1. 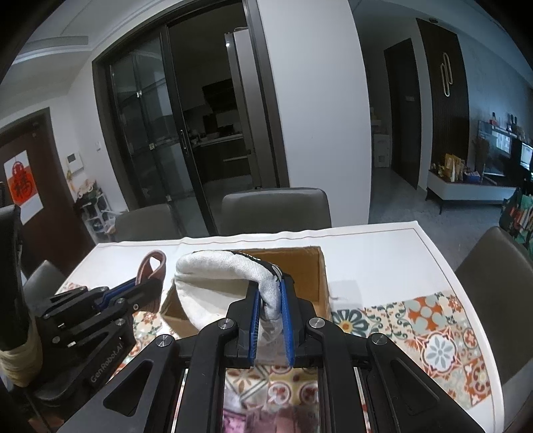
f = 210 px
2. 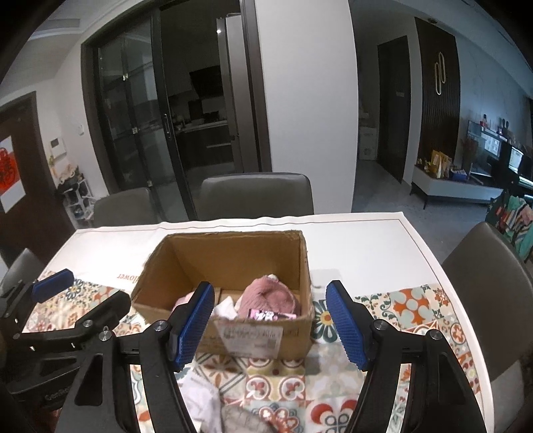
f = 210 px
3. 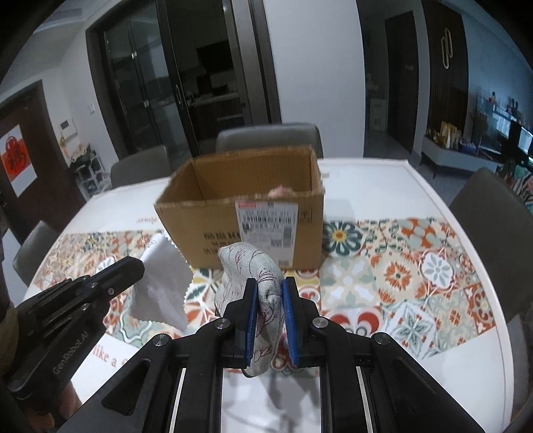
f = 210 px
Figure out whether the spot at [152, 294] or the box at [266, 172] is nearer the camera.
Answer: spot at [152, 294]
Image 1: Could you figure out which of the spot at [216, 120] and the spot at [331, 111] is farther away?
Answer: spot at [216, 120]
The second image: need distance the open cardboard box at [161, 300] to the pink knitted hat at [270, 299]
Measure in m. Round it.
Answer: 0.2
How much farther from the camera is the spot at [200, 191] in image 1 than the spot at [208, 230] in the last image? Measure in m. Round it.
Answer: 1.3
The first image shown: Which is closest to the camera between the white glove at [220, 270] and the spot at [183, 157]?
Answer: white glove at [220, 270]
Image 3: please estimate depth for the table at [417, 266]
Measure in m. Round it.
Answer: 0.3
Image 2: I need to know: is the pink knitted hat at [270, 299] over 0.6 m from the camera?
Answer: No
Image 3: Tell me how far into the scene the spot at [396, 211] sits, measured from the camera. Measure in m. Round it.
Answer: 0.4
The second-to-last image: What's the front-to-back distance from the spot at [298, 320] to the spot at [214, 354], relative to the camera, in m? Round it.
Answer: 0.1
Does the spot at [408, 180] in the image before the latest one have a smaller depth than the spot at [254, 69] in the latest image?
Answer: No
